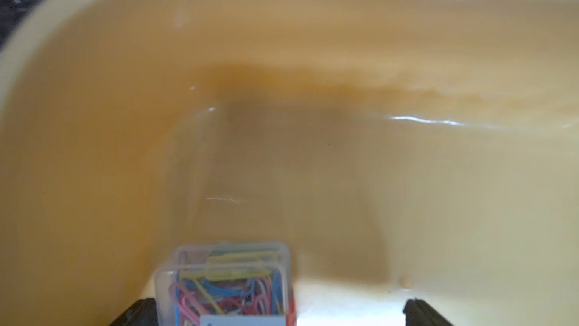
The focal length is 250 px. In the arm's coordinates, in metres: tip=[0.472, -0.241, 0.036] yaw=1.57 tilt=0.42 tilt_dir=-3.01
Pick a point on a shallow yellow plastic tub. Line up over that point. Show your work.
Shallow yellow plastic tub: pixel (390, 111)
Going straight down, the gripper lands at: (279, 311)
Offset right in the picture ~ 0.044 m
Offset up in the picture ~ 0.071 m
Picture right, in the arm's axes = (cos(yaw), sin(yaw)) = (cos(1.57), sin(1.57)) = (0.001, 1.000)
Picture up, in the arm's axes = (-sin(yaw), cos(yaw)) = (-1.000, 0.001)
Move = offset right * picture right + offset up * picture up = 0.044 * (0.001, 1.000) + 0.071 * (-1.000, 0.001) = (-0.071, 0.044) m
Goal = tip + move = (0.472, -0.241) + (-0.071, 0.044) = (0.401, -0.197) m
Distance to move = sqrt((-0.071)**2 + 0.044**2) = 0.084 m
Lined up before moving (within 0.02 m)? 0.084 >= 0.02, so no
